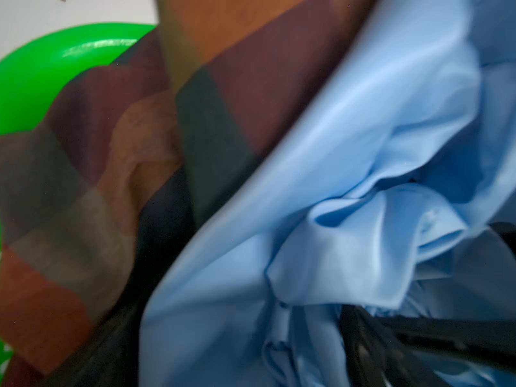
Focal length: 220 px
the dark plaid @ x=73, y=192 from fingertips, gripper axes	Left: 6.5 centimetres, up: 4.7 centimetres and forward: 1.6 centimetres
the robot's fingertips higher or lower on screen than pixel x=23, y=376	Higher
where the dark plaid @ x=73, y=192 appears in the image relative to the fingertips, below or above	Above
